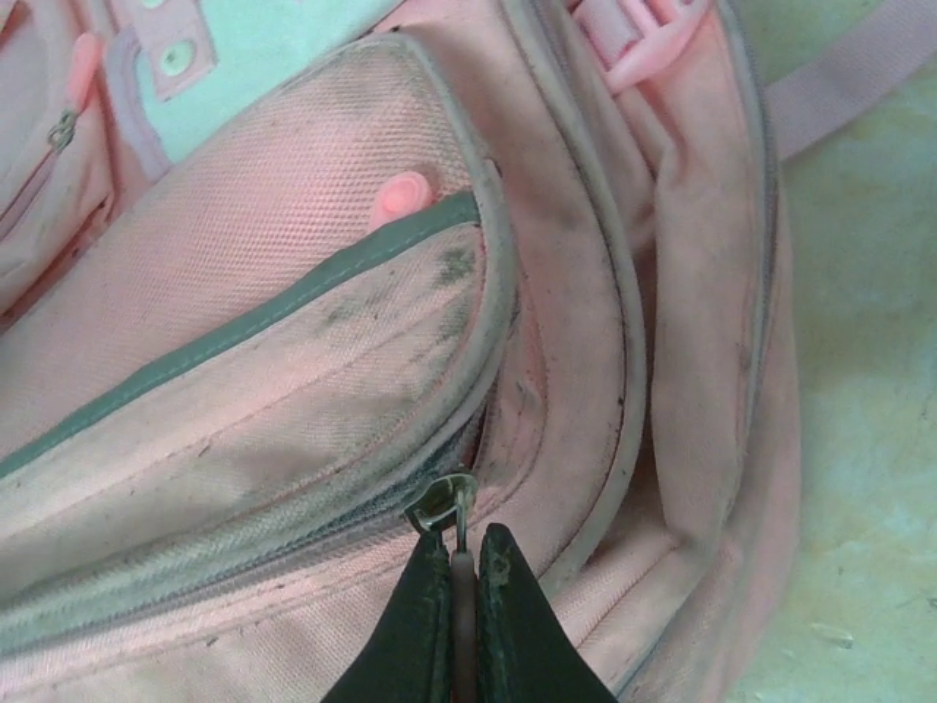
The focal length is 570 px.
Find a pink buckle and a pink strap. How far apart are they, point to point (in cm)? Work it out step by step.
Pink buckle: at (639, 37), depth: about 16.2 cm
Pink strap: at (876, 57), depth: about 17.0 cm
Difference in the image plane: about 7.4 cm
Depth difference = 17.0 - 16.2 = 0.8 cm
Straight-line distance = sqrt(difference in the image plane^2 + depth difference^2) = sqrt(7.4^2 + 0.8^2) = 7.4 cm
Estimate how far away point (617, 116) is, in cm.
16.4
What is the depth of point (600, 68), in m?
0.165
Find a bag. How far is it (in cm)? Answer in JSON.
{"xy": [486, 245], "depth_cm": 13.5}
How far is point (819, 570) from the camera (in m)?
0.165
